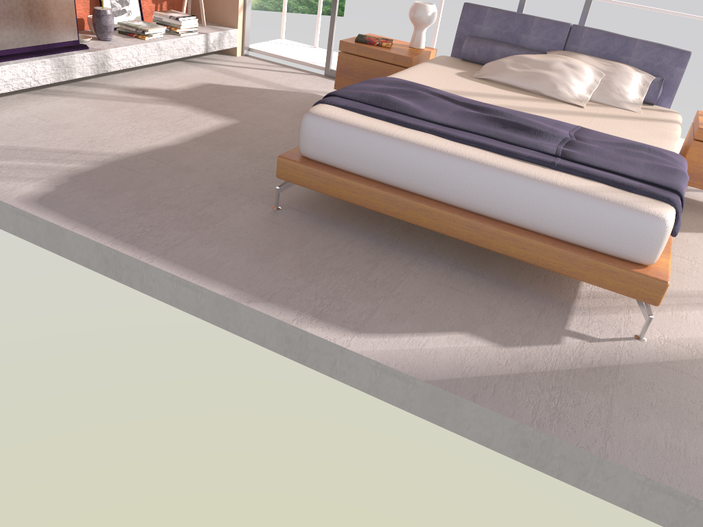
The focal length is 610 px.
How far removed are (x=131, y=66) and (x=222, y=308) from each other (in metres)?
3.25

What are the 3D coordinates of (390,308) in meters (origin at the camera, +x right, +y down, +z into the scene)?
(0.17, 0.20, 2.67)

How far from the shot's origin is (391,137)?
9.67 ft

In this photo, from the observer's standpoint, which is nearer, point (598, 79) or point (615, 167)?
point (615, 167)

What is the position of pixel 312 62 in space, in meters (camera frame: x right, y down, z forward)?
(-0.40, -2.02, 6.12)

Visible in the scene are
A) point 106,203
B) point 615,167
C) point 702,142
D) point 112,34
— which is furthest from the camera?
point 112,34

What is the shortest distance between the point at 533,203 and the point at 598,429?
3.37 ft

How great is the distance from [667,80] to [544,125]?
1.65 metres

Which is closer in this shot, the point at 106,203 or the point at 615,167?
the point at 615,167

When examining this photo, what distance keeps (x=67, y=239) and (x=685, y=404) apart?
2.79m

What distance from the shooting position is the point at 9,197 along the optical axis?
306 centimetres

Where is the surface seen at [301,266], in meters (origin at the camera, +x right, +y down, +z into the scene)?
(-0.23, 0.01, 2.87)

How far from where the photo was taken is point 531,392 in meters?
2.31

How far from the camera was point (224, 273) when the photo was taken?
2732 mm

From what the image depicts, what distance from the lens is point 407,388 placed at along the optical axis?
7.67 feet

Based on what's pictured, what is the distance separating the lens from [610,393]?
2375mm

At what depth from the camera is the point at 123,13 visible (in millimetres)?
5370

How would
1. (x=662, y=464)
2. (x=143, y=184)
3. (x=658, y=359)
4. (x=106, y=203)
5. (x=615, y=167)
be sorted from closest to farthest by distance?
(x=662, y=464), (x=658, y=359), (x=615, y=167), (x=106, y=203), (x=143, y=184)

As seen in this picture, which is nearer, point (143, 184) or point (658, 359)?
point (658, 359)

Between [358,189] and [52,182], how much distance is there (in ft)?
5.40

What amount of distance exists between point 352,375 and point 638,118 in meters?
2.72

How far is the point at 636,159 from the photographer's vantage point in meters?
3.02

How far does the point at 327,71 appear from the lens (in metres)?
6.00
